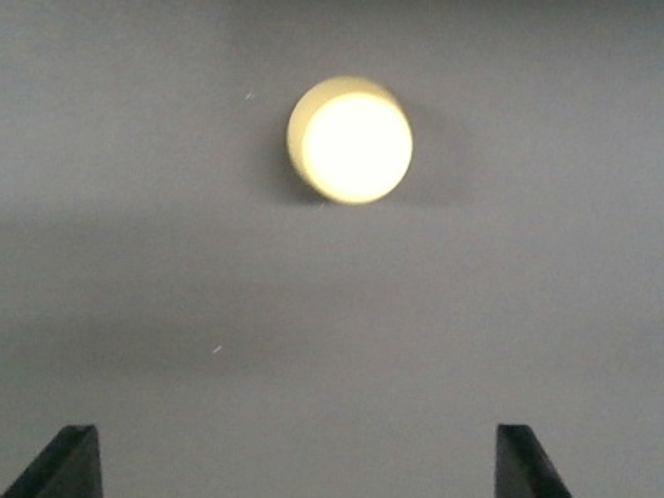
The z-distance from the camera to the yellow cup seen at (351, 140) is 34 cm.
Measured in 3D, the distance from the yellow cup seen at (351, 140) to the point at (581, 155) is 18 cm.
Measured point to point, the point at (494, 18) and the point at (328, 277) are 20 cm apart.
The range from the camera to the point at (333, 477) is 49 cm.
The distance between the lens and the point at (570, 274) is 46 cm.
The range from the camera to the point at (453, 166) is 44 cm.
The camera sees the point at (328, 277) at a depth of 45 cm.
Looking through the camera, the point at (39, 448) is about 47 cm away.
